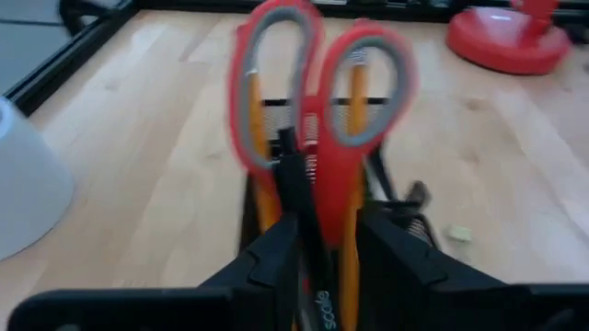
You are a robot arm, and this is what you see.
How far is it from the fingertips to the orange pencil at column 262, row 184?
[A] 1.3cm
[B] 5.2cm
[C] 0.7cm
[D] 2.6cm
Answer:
D
